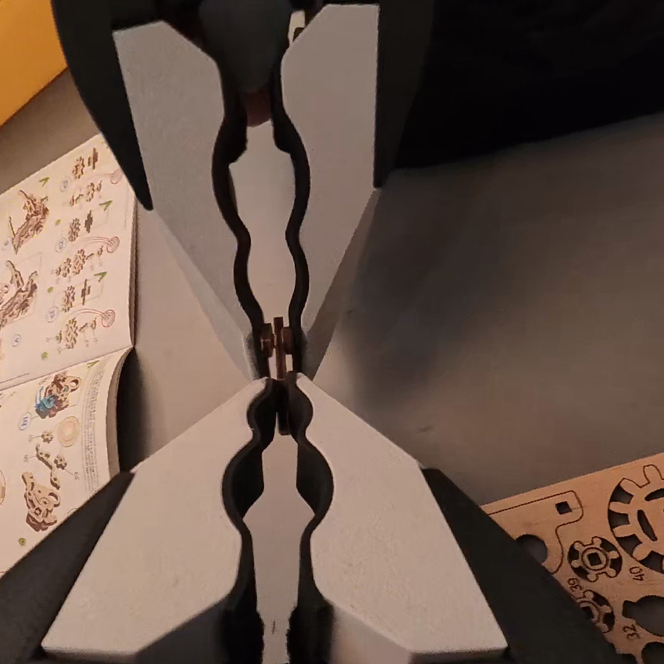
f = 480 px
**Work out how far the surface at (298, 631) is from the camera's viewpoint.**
Around 15.7cm

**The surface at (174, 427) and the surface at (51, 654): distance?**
Around 16.5cm

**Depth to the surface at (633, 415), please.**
Around 15.1cm

